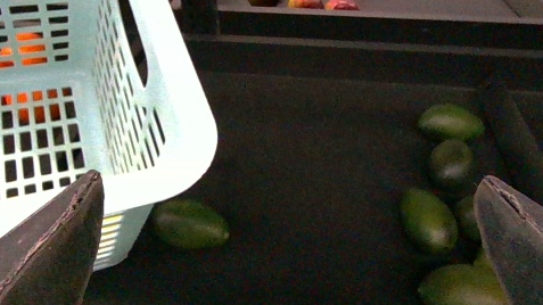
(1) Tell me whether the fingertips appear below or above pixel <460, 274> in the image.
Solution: Above.
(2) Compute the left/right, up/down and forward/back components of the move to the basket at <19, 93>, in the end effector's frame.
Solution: Left 235 mm, down 154 mm, forward 300 mm.
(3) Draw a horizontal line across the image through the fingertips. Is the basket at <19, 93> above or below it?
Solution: Above.
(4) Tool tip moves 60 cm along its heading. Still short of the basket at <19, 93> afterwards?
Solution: No.
